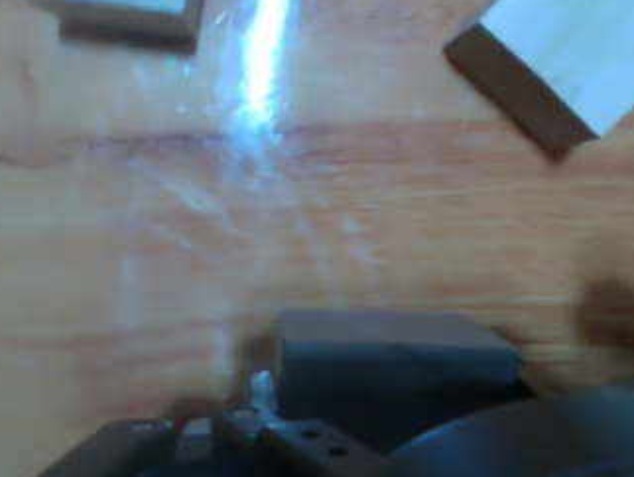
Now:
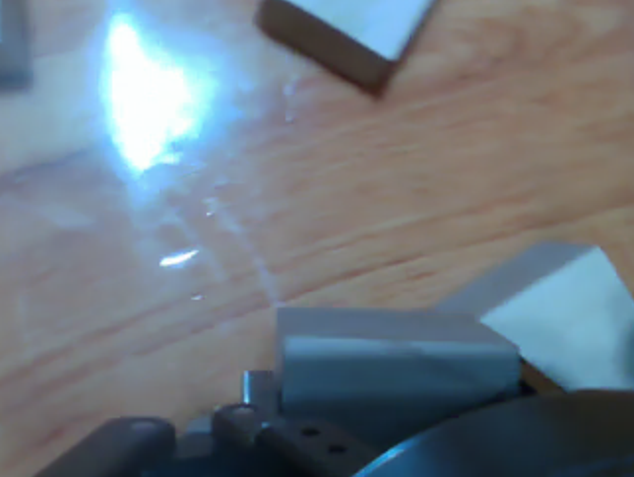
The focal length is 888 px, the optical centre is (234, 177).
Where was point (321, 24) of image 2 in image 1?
[527, 77]
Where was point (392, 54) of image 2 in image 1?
[603, 130]
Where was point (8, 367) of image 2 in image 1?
[99, 332]
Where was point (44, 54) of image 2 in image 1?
[211, 25]
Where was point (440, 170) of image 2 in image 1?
[596, 255]
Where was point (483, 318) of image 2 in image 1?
hidden
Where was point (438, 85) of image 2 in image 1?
[620, 165]
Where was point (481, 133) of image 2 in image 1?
out of view
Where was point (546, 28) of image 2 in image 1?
out of view
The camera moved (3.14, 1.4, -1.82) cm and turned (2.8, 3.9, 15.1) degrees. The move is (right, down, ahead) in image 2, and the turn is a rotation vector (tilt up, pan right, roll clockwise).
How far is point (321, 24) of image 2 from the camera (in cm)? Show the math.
Same point in image 1: (527, 77)
Lens distortion: small
Without the rotation = (527, 77) rotated by (-2.8, -3.9, -15.1) degrees = (431, 59)
Disparity in x = 431 − 321 = 110 px
Pixels from centre = 431 − 234 = 197 px
Depth = (focal length × move right − pixels from centre × move ahead) / disparity = (888 × 3.14 − 197 × (-1.82)) / 110 = (2788.32 − (-358.54)) / 110 = 3146.86 / 110 = 28.6 cm
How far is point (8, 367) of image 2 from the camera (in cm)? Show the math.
Same point in image 1: (99, 332)
Lens distortion: small
Without the rotation = (99, 332) rotated by (-2.8, -3.9, -15.1) degrees = (87, 417)
Disparity in x = 87 − 8 = 79 px
Pixels from centre = 87 − 234 = -147 px
Depth = (focal length × move right − pixels from centre × move ahead) / disparity = (888 × 3.14 − (-147) × (-1.82)) / 79 = (2788.32 − 267.54) / 79 = 2520.78 / 79 = 31.9 cm
